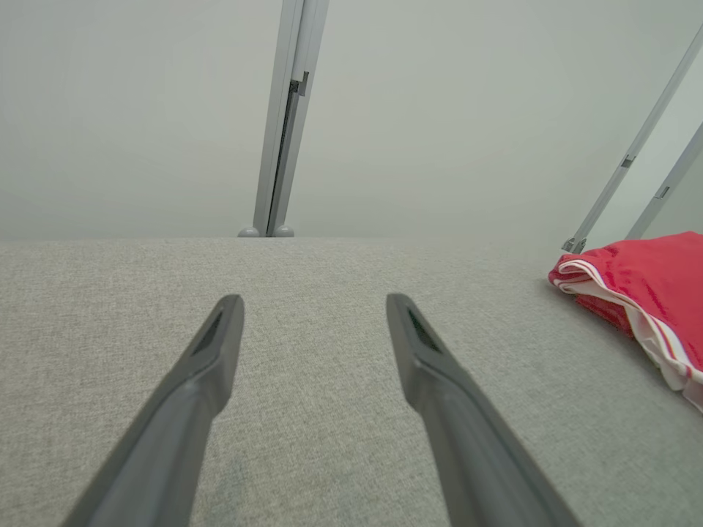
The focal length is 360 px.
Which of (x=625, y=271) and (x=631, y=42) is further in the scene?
(x=631, y=42)

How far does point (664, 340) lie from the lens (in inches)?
11.73

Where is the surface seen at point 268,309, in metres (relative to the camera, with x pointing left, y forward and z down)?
(0.056, 0.241, 0.031)

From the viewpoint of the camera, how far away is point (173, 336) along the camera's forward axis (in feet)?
0.652

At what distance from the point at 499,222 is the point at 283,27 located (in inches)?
27.48

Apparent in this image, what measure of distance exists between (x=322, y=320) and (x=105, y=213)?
1.454 ft

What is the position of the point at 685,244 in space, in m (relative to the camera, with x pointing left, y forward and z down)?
(-0.365, 0.409, -0.021)

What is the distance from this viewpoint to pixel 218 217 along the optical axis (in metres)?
0.594

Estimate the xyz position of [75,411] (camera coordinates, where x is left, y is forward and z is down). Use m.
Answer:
(0.120, 0.146, 0.065)

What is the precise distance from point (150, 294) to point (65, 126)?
358 mm

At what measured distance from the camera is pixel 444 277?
1.185ft

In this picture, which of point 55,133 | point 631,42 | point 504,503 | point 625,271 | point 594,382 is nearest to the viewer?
point 504,503

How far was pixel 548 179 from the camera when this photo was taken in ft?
3.065

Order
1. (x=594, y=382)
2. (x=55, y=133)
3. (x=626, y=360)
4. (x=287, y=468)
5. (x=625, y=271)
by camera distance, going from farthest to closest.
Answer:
1. (x=55, y=133)
2. (x=625, y=271)
3. (x=626, y=360)
4. (x=594, y=382)
5. (x=287, y=468)

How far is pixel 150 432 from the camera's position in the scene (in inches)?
2.41

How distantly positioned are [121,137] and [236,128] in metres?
0.159

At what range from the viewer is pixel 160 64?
438 millimetres

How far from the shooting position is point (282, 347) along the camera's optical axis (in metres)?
0.213

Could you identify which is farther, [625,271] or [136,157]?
[136,157]

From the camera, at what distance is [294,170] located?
63.2 cm

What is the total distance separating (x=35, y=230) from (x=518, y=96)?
88.9cm

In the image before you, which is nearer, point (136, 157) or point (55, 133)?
point (55, 133)

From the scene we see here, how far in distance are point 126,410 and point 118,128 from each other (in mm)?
442
